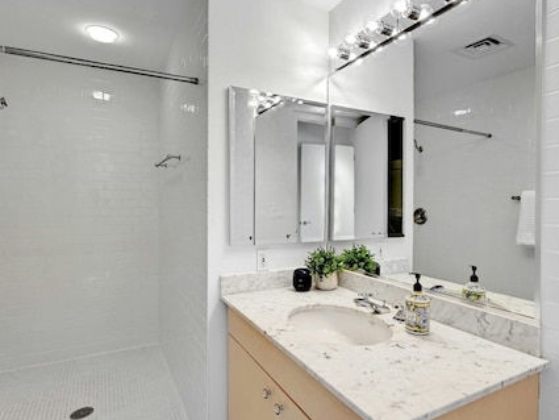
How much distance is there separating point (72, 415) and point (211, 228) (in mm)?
1585

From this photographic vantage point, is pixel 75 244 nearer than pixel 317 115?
No

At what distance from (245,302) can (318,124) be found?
105 cm

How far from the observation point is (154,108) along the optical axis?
10.3 ft

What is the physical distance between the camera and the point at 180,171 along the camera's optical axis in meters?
2.28

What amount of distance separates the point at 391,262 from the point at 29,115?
291 cm

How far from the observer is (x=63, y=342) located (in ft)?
9.44

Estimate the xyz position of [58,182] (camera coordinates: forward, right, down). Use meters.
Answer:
(2.84, -1.81, -0.23)

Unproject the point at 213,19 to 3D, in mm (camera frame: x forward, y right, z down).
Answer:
(1701, -322, -941)

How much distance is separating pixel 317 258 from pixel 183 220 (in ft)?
3.10

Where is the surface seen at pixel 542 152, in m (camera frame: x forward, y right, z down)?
(1.04, 0.80, -0.18)

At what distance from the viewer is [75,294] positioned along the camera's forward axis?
9.58 ft

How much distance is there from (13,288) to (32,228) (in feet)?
1.59

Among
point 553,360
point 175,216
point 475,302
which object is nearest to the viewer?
point 553,360

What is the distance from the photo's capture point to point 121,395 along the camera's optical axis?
2.39 meters

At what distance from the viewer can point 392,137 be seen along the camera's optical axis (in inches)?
65.7

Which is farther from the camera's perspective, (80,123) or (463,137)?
(80,123)

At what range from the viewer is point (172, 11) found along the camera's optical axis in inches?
82.2

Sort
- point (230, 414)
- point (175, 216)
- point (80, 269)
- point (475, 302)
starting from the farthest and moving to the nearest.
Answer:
point (80, 269)
point (175, 216)
point (230, 414)
point (475, 302)

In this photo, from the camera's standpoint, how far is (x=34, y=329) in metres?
2.78

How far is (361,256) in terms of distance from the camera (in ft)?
5.95

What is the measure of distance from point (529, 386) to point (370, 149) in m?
1.20
